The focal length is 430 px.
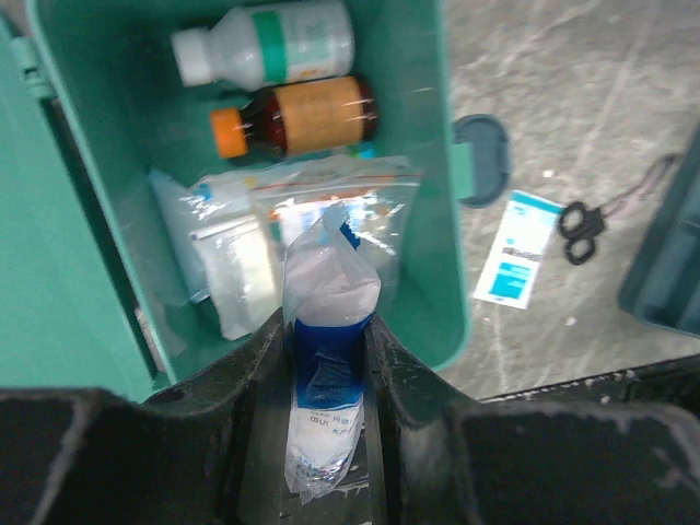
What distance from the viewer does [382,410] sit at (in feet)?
0.24

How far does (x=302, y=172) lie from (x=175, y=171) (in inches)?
3.92

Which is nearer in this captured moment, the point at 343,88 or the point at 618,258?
the point at 343,88

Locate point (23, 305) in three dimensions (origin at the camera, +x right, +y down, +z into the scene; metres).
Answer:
(-0.168, 0.021, 0.219)

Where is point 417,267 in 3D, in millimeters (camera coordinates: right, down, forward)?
(45, 1, 284)

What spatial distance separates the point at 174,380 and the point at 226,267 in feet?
0.29

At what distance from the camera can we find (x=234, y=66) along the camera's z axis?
9.59 inches

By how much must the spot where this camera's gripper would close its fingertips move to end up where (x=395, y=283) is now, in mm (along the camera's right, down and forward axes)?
(31, -6, 148)

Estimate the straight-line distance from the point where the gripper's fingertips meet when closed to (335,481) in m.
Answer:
0.06

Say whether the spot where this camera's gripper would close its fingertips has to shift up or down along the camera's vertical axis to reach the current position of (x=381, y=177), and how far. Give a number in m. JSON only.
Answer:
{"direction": "up", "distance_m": 0.067}

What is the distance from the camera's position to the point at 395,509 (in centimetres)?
6.8

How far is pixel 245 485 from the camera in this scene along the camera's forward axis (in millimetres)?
71

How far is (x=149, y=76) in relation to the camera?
259mm

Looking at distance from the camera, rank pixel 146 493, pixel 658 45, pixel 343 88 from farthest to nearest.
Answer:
pixel 658 45 → pixel 343 88 → pixel 146 493

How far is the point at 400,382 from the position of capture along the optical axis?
8.3 cm

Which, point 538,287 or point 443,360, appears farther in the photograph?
point 538,287

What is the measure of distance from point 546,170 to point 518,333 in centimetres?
15.7

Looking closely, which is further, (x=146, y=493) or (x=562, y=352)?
(x=562, y=352)

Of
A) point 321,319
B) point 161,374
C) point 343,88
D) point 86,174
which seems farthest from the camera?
point 343,88

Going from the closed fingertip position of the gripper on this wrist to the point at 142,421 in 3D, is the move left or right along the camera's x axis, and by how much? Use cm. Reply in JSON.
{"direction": "left", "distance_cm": 2.1}

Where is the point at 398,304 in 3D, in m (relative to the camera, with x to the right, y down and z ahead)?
(0.034, 0.027, 0.292)

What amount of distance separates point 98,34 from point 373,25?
14.0 centimetres

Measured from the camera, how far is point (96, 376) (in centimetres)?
23.2

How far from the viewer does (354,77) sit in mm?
268

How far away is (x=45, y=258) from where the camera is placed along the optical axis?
0.21 metres

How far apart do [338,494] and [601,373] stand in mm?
315

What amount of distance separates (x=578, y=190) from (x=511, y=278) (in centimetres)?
10.0
